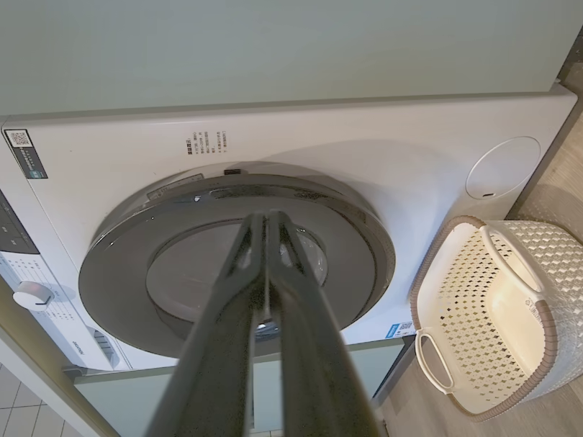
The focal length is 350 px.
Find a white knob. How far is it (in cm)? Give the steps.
Location: (32, 295)
Edge pixels: (17, 288), (49, 304)
Span in pixels = sqrt((49 - 17)^2 + (304 - 288)^2) = 36 px
True span ≈ 5.0 cm
Depth = focal length * true span / span in pixels = 350 * 5.0 / 36 = 48.6 cm
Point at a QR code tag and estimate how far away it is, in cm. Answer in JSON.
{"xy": [16, 135], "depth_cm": 34.5}
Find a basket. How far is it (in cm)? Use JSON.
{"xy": [477, 297], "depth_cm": 63.1}
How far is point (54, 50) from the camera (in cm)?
30.2
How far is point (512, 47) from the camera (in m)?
0.37
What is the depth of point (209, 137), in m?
0.38
